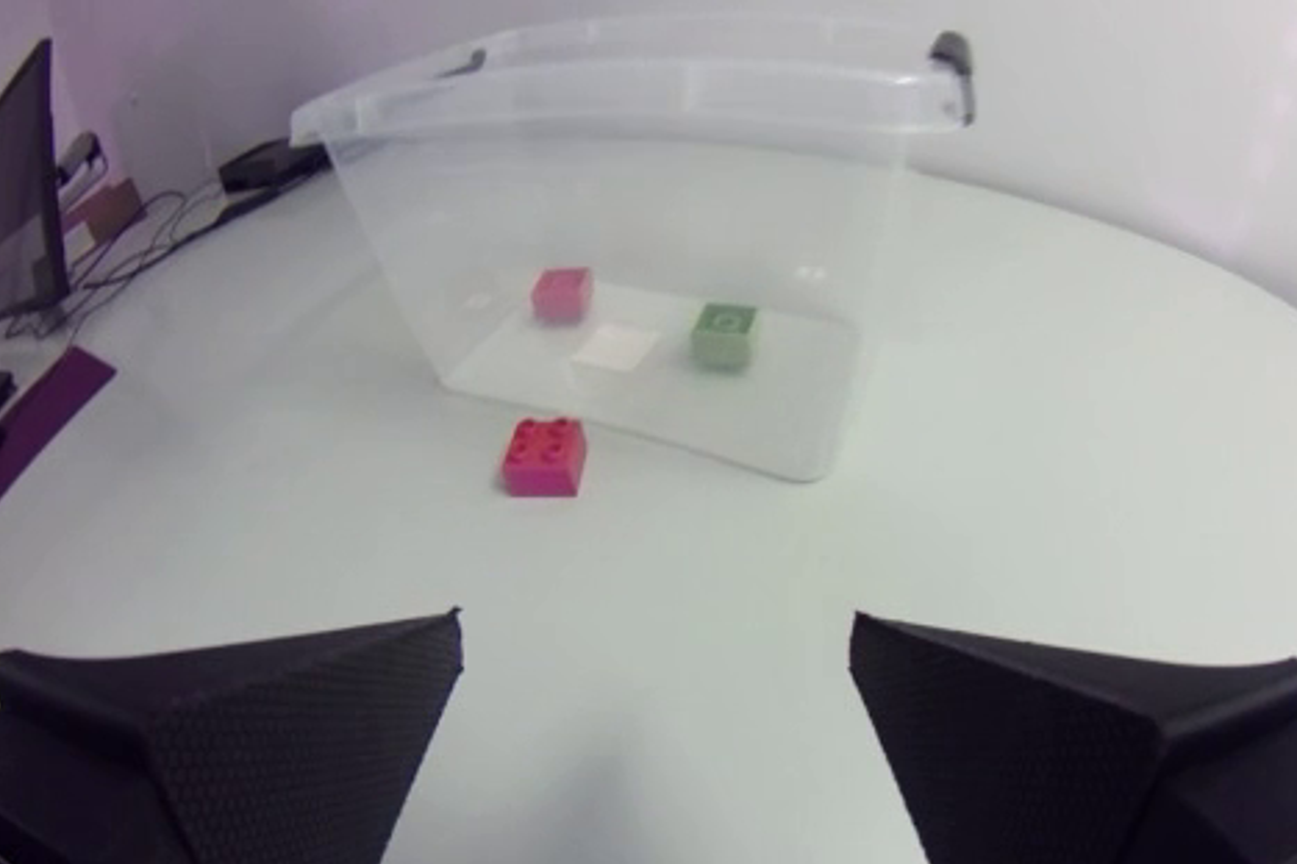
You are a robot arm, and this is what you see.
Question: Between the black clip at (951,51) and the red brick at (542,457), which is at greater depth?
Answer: the red brick

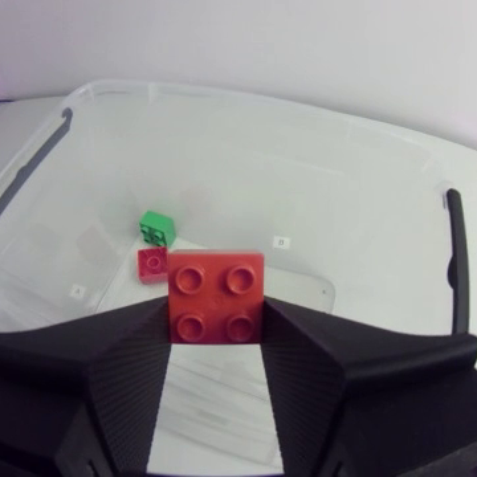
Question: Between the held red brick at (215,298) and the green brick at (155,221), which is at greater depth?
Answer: the green brick

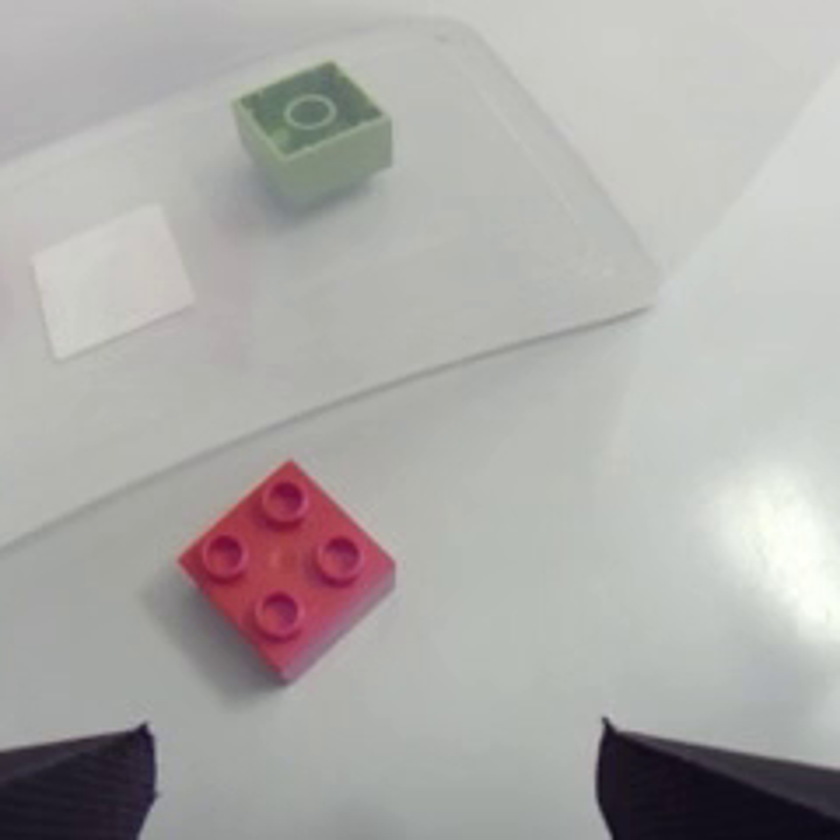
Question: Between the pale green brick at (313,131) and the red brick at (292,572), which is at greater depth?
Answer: the pale green brick

